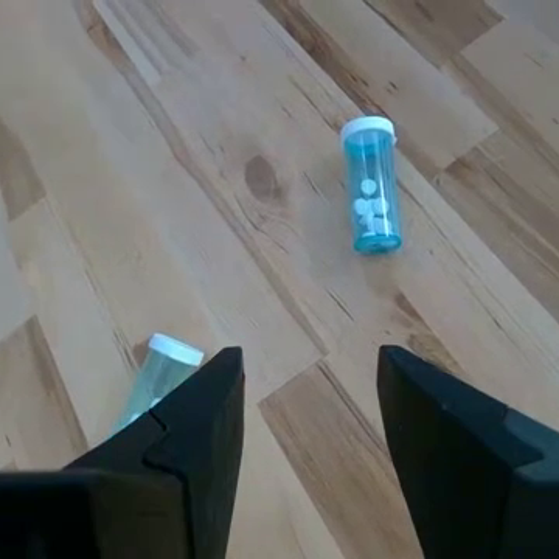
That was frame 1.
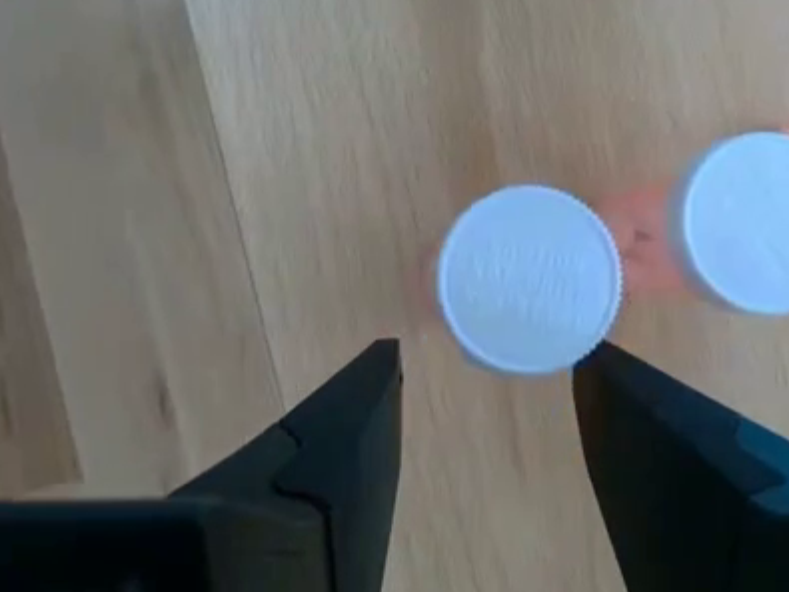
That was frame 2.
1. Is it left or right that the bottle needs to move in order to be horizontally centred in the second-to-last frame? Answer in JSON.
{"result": "left"}
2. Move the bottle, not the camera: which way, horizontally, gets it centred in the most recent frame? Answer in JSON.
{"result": "left"}
